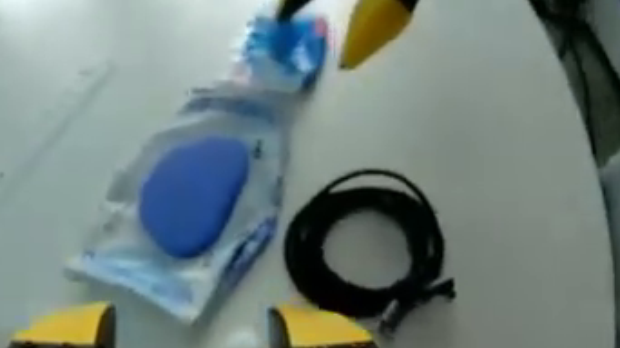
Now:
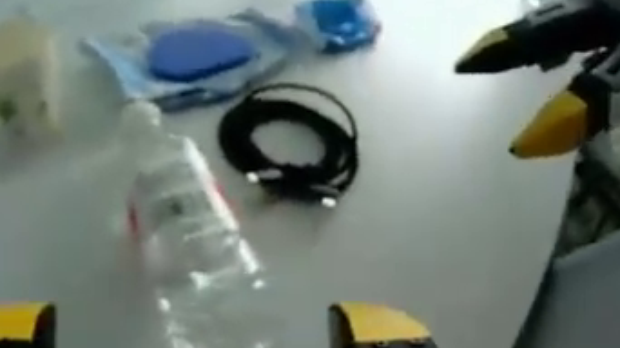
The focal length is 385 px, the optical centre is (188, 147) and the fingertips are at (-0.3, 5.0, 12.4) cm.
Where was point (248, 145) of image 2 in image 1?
[331, 276]
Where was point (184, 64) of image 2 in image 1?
[197, 220]
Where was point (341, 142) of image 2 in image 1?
[420, 221]
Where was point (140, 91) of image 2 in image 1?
[186, 300]
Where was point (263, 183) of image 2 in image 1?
[386, 325]
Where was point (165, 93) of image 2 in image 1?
[214, 281]
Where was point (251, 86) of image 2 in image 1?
[281, 202]
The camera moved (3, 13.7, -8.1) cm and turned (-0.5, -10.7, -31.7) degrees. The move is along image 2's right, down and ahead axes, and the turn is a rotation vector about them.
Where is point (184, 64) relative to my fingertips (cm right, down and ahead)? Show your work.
Same point in image 1: (197, 220)
Lens distortion: small
Without the rotation = (197, 220) rotated by (0.5, 10.7, 31.7) degrees = (227, 231)
Parallax in y = 231 - 64 = 167 px
Pixels from centre = 231 - 147 = 84 px
Depth = (focal length * move down - pixels from centre * move ahead) / parallax = (385 * 13.7 - 84 * (-8.1)) / 167 = (5274.5 - (-680.4)) / 167 = 5954.9 / 167 = 35.7 cm
Right of the camera: about -0.5 cm
Down from the camera: about -7.8 cm
Offset = (right, down, depth) - fingertips = (-0.5, -7.8, 35.7) - (-0.3, 5.0, 12.4) = (-0.2, -12.8, 23.3) cm
If I closed now, would that point be between the fingertips? no
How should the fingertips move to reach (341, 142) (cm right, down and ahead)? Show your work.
Same point in image 1: (420, 221)
Lens distortion: too large to triangulate
Depth: about 29.4 cm
Right of the camera: about 12.3 cm
Down from the camera: about -0.4 cm
Offset = (right, down, depth) - fingertips = (12.3, -0.4, 29.4) - (-0.3, 5.0, 12.4) = (12.6, -5.4, 17.0) cm
If I closed now, would that point be between the fingertips? no
